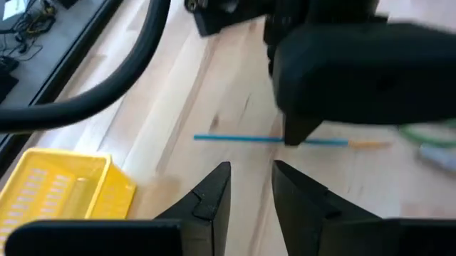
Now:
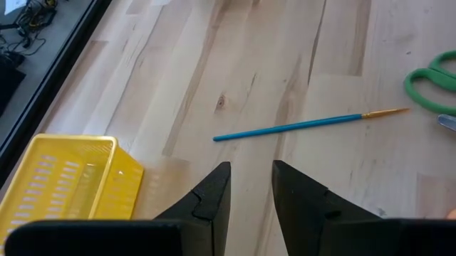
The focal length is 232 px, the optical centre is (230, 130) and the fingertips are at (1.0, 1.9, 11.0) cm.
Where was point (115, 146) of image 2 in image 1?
[108, 162]
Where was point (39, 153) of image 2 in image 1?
[30, 166]
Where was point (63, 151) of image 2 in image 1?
[55, 164]
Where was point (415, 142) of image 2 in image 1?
[399, 172]
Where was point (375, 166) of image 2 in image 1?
[362, 192]
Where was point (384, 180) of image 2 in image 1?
[370, 206]
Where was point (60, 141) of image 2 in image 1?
[52, 155]
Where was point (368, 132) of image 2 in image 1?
[355, 160]
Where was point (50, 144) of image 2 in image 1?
[41, 157]
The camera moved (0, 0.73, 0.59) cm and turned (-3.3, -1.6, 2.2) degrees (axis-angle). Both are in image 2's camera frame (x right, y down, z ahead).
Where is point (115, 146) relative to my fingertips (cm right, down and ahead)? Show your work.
Same point in image 1: (108, 162)
Lens distortion: small
With the camera's turn undone = (108, 162) rotated by (3.3, 1.6, -2.2) degrees = (118, 153)
Disparity in y = 153 - 146 = 7 px, too small to triangulate
Estimated depth ≈ 19.1 cm
Right of the camera ≈ -9.6 cm
Down from the camera ≈ 1.4 cm
Offset = (right, down, depth) - fingertips = (-9.6, 1.4, 19.1) - (1.0, 1.9, 11.0) = (-10.6, -0.5, 8.1) cm
Would closing now pinch that exact spot? no
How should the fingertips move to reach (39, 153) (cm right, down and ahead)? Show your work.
Same point in image 1: (30, 166)
Lens distortion: small
With the camera's turn undone = (30, 166) rotated by (3.3, 1.6, -2.2) degrees = (44, 159)
Disparity in y = 159 - 153 = 6 px, too small to triangulate
Estimated depth ≈ 23.0 cm
Right of the camera ≈ -19.2 cm
Down from the camera ≈ 2.3 cm
Offset = (right, down, depth) - fingertips = (-19.2, 2.3, 23.0) - (1.0, 1.9, 11.0) = (-20.2, 0.4, 12.0) cm
Would closing now pinch that exact spot? no
